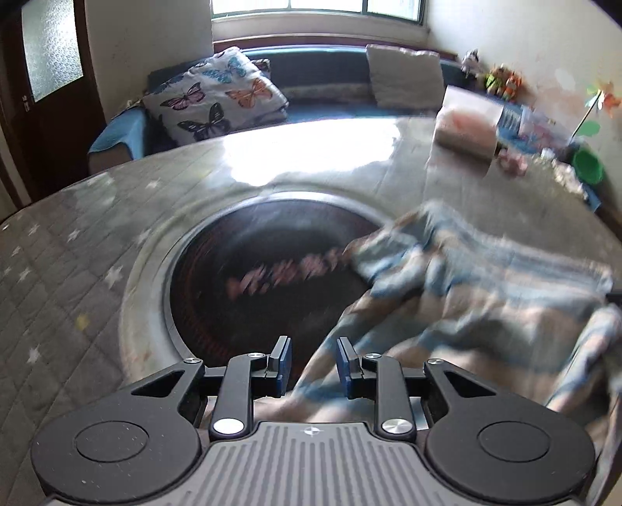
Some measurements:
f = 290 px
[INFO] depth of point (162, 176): 374 millimetres
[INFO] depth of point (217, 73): 1142 millimetres
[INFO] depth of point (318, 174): 367 millimetres
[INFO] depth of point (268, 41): 1493 millimetres
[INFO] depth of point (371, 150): 422 millimetres
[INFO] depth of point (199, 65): 1147 millimetres
